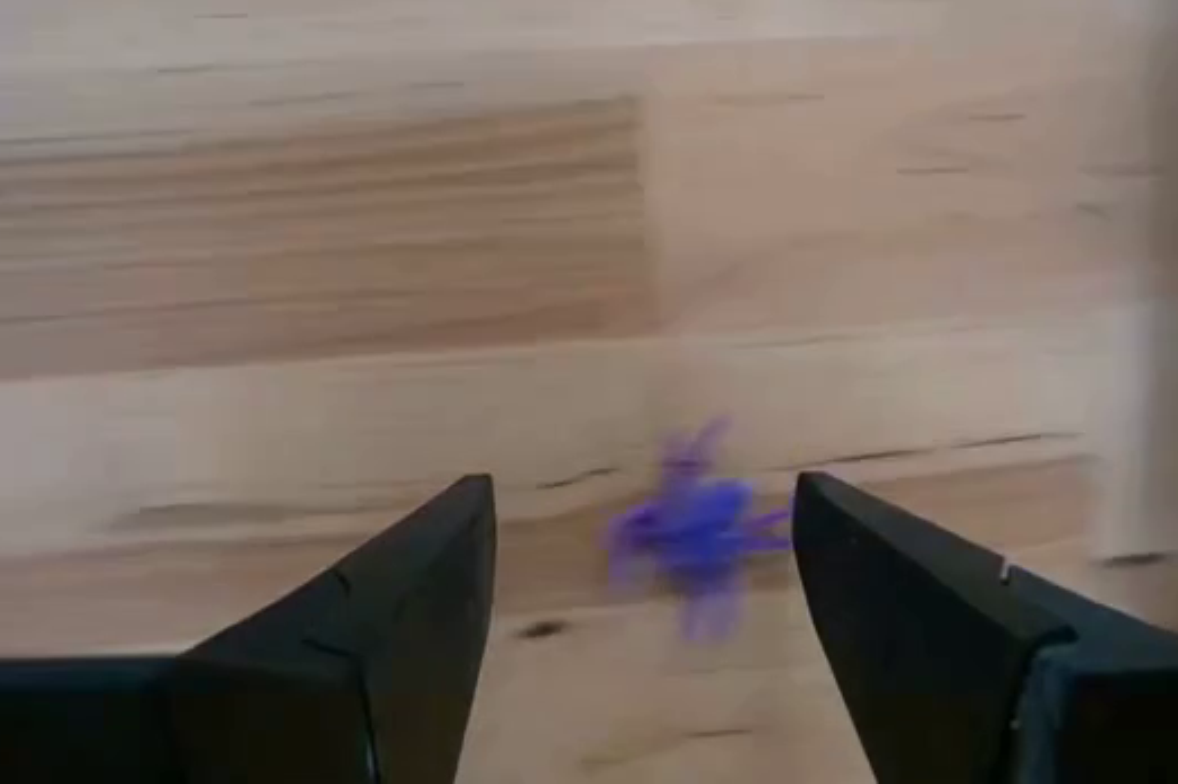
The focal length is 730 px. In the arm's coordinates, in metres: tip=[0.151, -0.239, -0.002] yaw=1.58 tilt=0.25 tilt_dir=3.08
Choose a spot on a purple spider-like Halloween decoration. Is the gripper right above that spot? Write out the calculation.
Purple spider-like Halloween decoration: at (690, 528)
Spot straight below the gripper: (650, 484)
Gap right in the picture ≈ 0.007 m
Gap up in the picture ≈ -0.007 m
Picture right, in the arm's axes = (cos(yaw), sin(yaw)) = (cos(1.58), sin(1.58)) = (-0.009, 1.000)
Picture up, in the arm's axes = (-sin(yaw), cos(yaw)) = (-1.000, -0.009)
Move = gap right × picture right + gap up × picture up = 0.007 × (-0.009, 1.000) + (-0.007) × (-1.000, -0.009) = (0.007, 0.007) m
Target = tip + move = (0.151, -0.239) + (0.007, 0.007) = (0.158, -0.232) m
Distance to move = √(0.007² + 0.007²) = 0.010 m
Lined up (within 0.02 m)? 0.010 < 0.02, so yes
